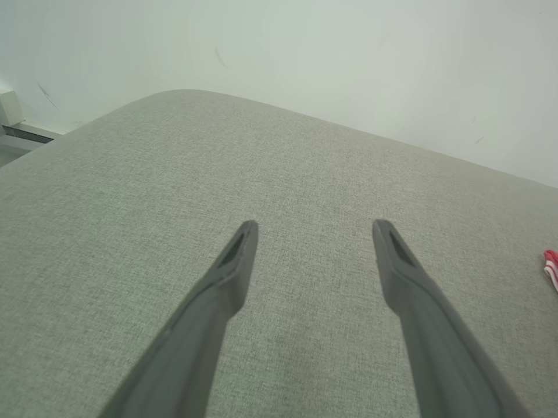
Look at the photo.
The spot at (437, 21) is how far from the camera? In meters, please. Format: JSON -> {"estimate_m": 0.489}
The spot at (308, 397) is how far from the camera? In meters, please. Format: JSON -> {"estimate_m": 0.157}
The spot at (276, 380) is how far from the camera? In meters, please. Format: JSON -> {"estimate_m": 0.162}
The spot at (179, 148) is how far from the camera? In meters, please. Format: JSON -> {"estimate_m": 0.324}
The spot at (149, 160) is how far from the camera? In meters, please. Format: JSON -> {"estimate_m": 0.302}
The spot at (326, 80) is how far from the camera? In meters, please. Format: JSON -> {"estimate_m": 0.598}
